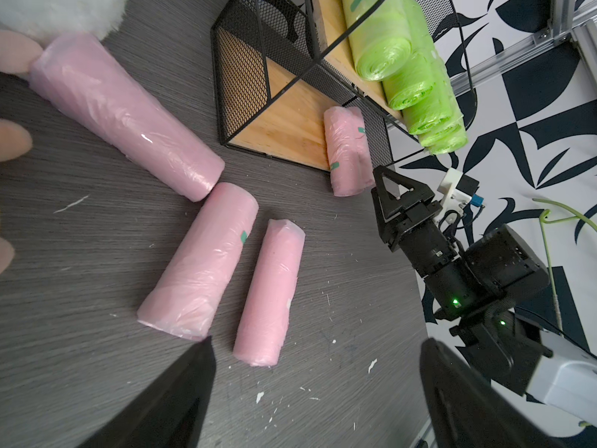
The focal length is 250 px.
1. How far is the surface at x=185, y=235 from me, looking through this camera?
25.7cm
2. Which is nearer to us in this shot, the surface at x=468, y=319 or the surface at x=508, y=181?
The surface at x=468, y=319
3. What's the z-distance of the surface at x=295, y=114 from the camera?
40.2cm
4. How far are the surface at x=365, y=346 and the surface at x=295, y=114 from each other?
38.7cm
